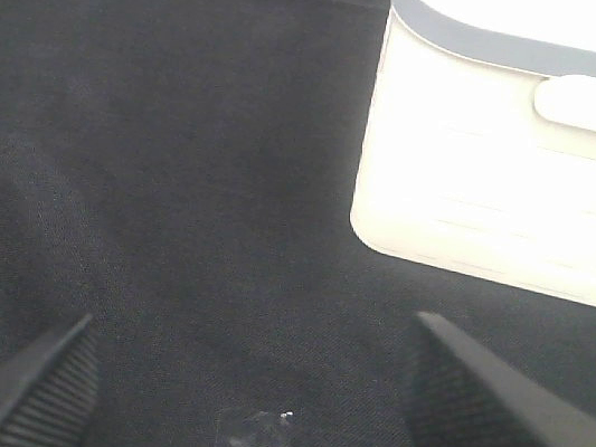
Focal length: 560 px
The white bin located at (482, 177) — depth?
33.0 centimetres
On which side, left or right, of the fingers is the white bin?
Right
